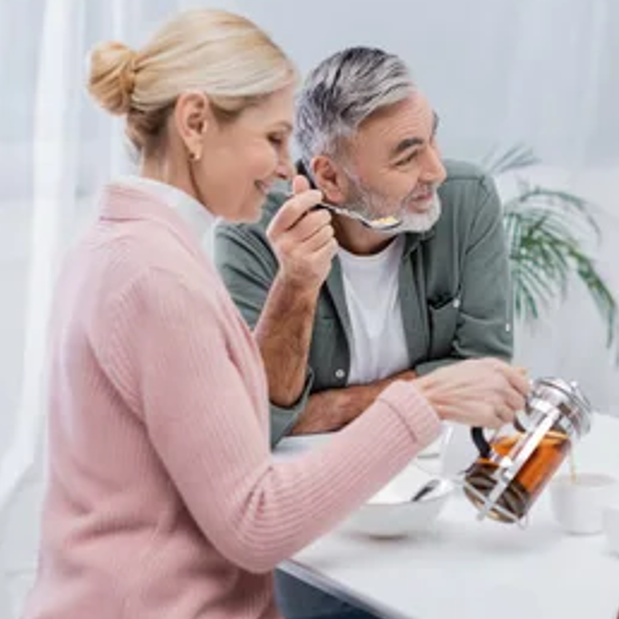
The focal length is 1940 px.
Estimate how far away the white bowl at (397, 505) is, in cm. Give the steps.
Edges: (339, 530), (455, 484)
Actual span ~ 12.2 cm
Span in the image = sqrt((455 - 339)**2 + (530 - 484)**2) = 125 px
Depth = focal length * actual span / span in the image = 1940 * 12.2 / 125 = 189.3 cm
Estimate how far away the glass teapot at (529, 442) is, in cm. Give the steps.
Edges: (573, 382), (479, 515)
Actual span ~ 15.7 cm
Span in the image = sqrt((573 - 479)**2 + (515 - 382)**2) = 163 px
Depth = focal length * actual span / span in the image = 1940 * 15.7 / 163 = 186.9 cm
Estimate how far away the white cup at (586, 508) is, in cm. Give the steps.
Edges: (550, 485), (613, 485)
Actual span ~ 6.3 cm
Span in the image = 613 - 550 = 63 px
Depth = focal length * actual span / span in the image = 1940 * 6.3 / 63 = 194.0 cm
